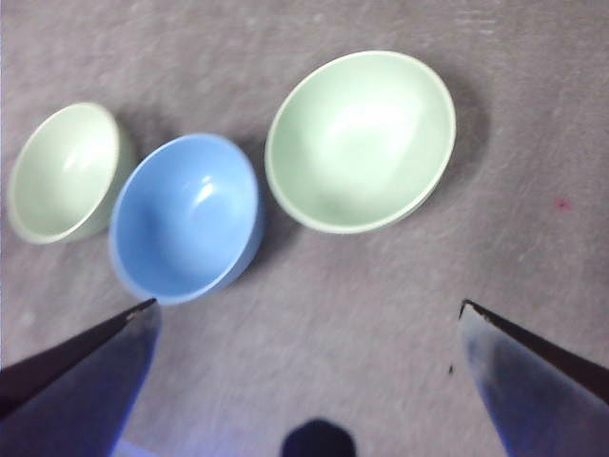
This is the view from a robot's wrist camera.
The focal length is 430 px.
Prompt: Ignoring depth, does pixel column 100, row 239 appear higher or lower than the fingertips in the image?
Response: Pixel column 100, row 239 is higher in the image.

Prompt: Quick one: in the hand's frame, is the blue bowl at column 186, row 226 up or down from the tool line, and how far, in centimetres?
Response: Move 7.5 centimetres down.

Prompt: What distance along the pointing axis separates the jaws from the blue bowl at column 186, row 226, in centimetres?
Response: The blue bowl at column 186, row 226: 26.7 centimetres.

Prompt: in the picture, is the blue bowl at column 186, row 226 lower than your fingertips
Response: No.

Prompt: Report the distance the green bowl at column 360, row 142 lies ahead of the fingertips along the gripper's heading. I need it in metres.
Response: The green bowl at column 360, row 142: 0.242 metres.

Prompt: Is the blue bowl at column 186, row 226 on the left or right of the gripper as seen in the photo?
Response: I'd say left.

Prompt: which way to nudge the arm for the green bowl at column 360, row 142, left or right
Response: My answer: right.

